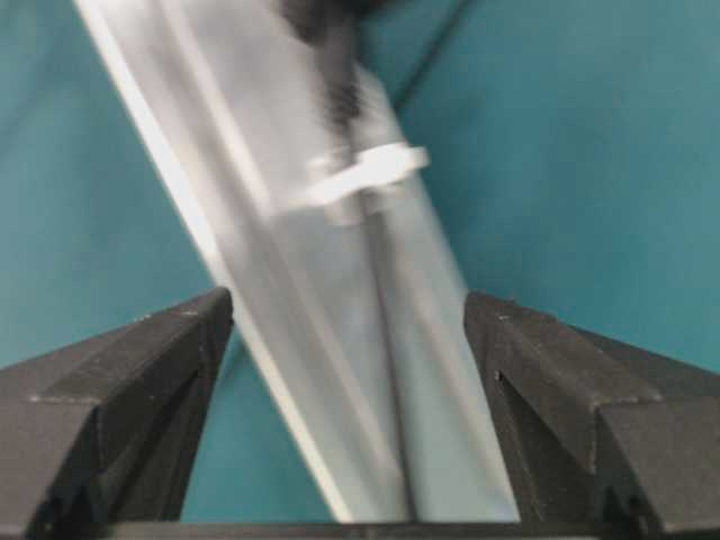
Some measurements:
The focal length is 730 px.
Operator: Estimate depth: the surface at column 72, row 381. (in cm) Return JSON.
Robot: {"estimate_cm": 8.9}
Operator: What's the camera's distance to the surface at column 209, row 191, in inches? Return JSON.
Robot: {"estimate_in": 7.8}
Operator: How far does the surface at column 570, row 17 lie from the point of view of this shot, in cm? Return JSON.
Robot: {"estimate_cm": 24.8}
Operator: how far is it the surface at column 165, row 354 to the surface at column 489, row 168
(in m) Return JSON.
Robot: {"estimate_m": 0.163}
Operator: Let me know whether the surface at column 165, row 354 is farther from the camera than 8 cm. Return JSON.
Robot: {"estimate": true}
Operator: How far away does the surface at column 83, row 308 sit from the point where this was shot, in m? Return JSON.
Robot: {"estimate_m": 0.201}
